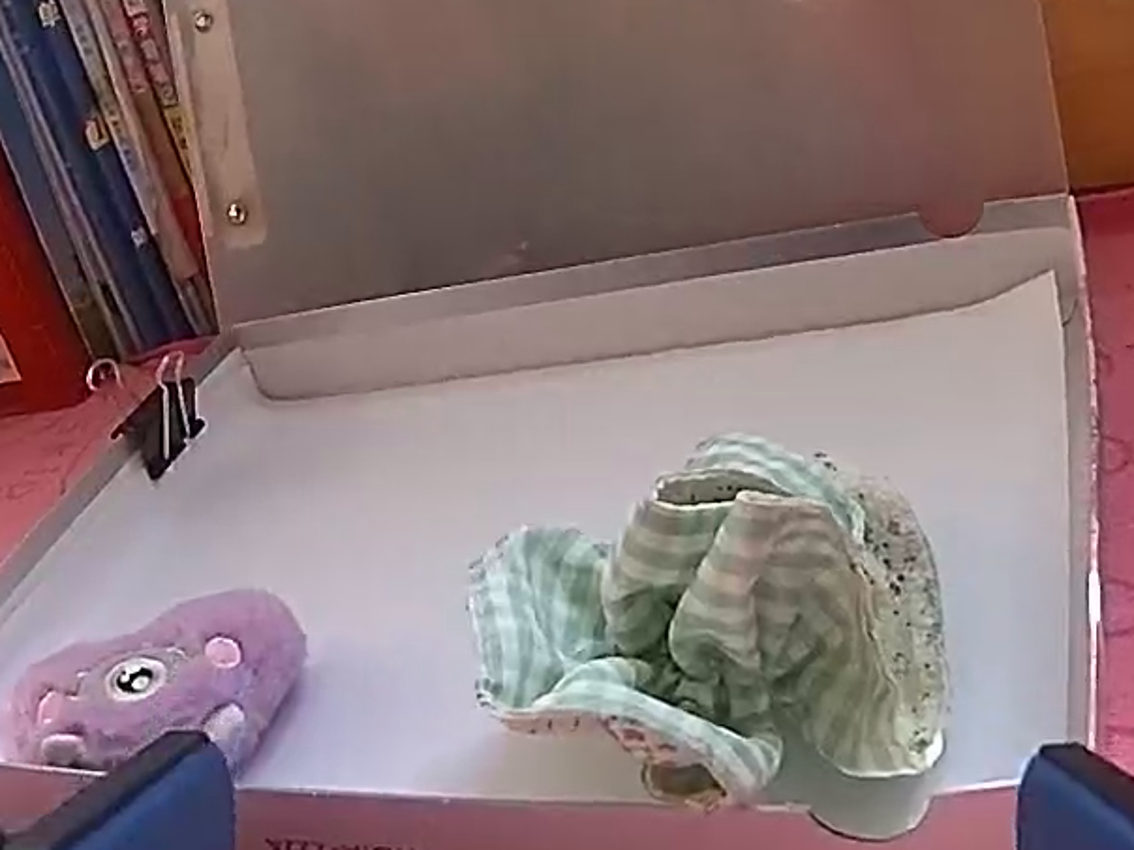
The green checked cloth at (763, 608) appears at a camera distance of twenty-four centimetres.
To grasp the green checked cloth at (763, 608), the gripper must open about six centimetres.
